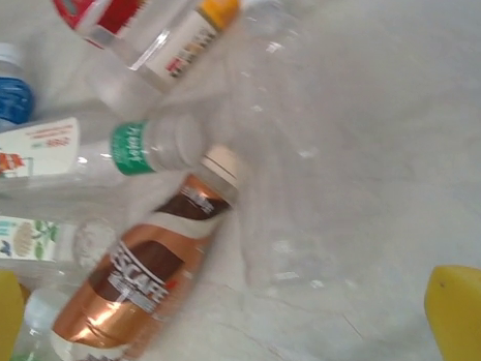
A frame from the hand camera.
Relative to the gripper, how far over to the left or right is the green-cap bottle at (132, 148)?
A) 6.0 centimeters to the left B) 6.0 centimeters to the right
A
Side offset from my fingertips to the brown bottle at (149, 279)?
A) 4.1 centimeters to the left B) 4.1 centimeters to the right
A
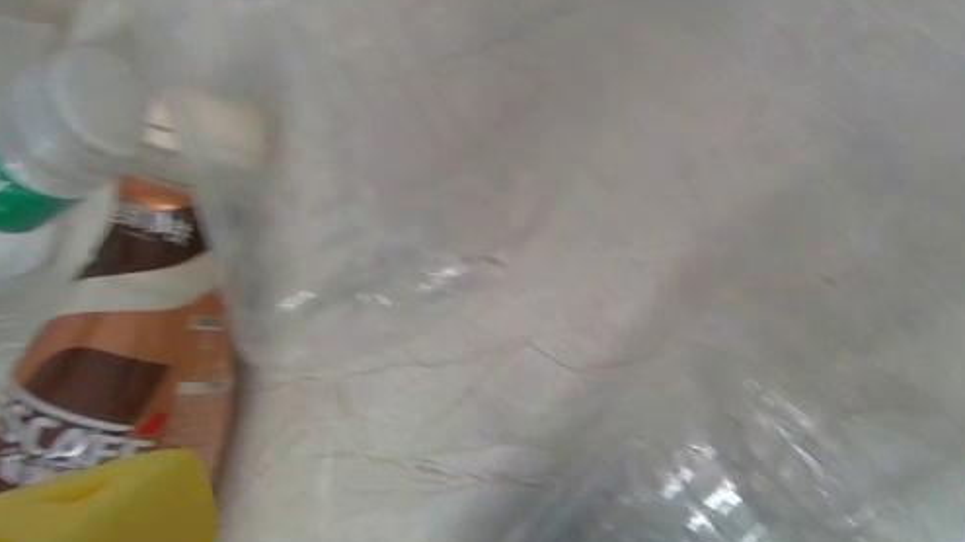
Relative to the gripper, how far over to the left or right is the brown-labelled bottle?
A) 12.7 centimeters to the right B) 12.7 centimeters to the left
B
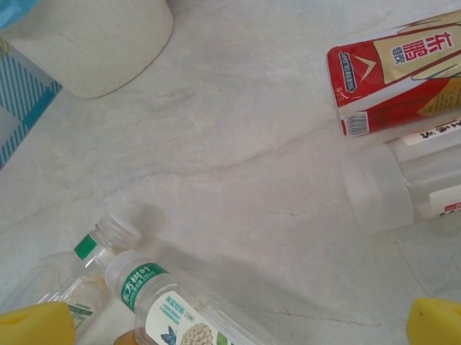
Relative to the gripper, how far over to the left or right is the green-cap bottle at (196, 327)?
A) 2.5 centimeters to the left B) 2.5 centimeters to the right
A
